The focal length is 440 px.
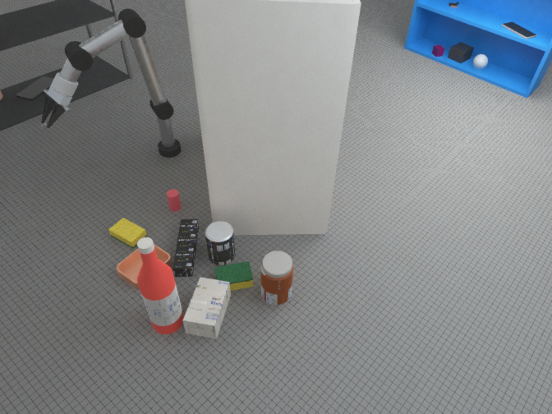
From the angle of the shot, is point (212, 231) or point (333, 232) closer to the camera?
point (212, 231)

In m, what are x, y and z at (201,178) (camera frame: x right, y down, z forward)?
(-0.246, -0.094, 1.504)

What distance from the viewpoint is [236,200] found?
1.228m

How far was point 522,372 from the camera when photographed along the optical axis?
40.83 inches

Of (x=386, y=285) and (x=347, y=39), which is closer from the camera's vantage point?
(x=347, y=39)

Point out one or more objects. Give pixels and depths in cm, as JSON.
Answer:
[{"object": "sponge", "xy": [236, 275], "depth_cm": 118.5}, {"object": "bottle", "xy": [158, 290], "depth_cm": 97.7}, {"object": "can", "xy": [220, 242], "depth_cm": 117.9}, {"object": "cylinder", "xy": [173, 200], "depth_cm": 136.2}]

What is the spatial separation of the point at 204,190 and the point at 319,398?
75.1 cm

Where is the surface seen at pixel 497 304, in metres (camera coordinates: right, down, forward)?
(0.603, 0.266, 1.171)

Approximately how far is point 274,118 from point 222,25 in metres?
0.240

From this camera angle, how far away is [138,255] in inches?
49.72

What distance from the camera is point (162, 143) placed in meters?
1.559

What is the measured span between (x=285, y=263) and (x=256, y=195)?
22.3cm

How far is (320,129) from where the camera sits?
41.94 inches

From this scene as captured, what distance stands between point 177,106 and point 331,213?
0.812 m

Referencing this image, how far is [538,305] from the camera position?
1.170 meters

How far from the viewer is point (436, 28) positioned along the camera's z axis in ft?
7.266

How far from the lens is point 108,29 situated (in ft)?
4.052

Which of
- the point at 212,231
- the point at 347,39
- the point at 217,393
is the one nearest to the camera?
the point at 347,39
